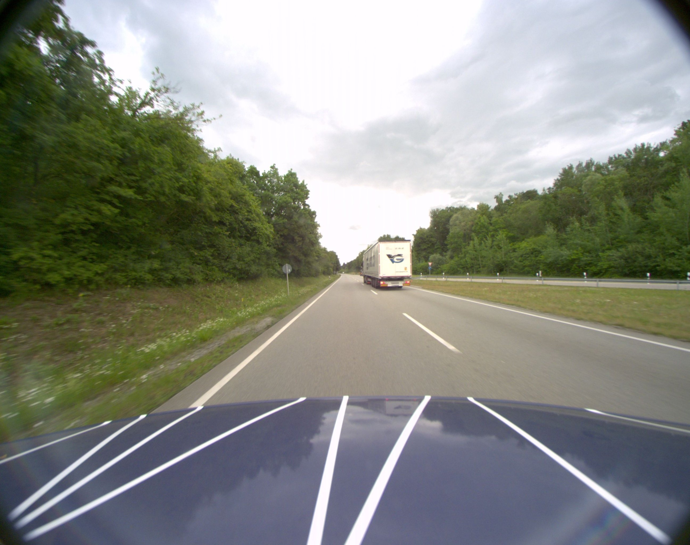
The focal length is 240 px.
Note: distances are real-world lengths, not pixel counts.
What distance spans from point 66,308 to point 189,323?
309 centimetres

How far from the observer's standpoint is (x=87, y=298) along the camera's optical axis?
6.98 metres

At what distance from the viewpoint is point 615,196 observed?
32583mm

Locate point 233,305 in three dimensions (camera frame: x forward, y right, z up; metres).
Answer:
(12.57, -5.86, -1.58)

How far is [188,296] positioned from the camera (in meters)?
10.6

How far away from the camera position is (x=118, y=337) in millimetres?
6256

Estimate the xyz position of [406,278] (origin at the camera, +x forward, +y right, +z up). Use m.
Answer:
(16.82, 4.20, -0.22)

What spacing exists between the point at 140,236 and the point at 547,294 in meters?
25.0

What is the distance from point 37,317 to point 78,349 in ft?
4.57

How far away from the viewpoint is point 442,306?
10916 millimetres

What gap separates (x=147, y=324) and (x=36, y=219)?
3768 millimetres

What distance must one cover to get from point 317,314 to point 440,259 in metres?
69.1

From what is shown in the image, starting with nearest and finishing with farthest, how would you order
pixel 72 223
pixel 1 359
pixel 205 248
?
pixel 1 359 → pixel 72 223 → pixel 205 248

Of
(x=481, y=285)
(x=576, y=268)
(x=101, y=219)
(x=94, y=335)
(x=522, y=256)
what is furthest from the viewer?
(x=522, y=256)

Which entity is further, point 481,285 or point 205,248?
point 481,285

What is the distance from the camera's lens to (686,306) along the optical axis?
11437 millimetres

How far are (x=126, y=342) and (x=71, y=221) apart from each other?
12.3 ft

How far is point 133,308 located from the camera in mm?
7705

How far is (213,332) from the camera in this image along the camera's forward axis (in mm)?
7436

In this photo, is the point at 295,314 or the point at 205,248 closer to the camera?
the point at 295,314

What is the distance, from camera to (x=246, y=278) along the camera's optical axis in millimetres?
16411

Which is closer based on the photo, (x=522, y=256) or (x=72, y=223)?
(x=72, y=223)

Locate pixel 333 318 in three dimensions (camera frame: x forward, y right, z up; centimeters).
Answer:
(880, -48, -157)
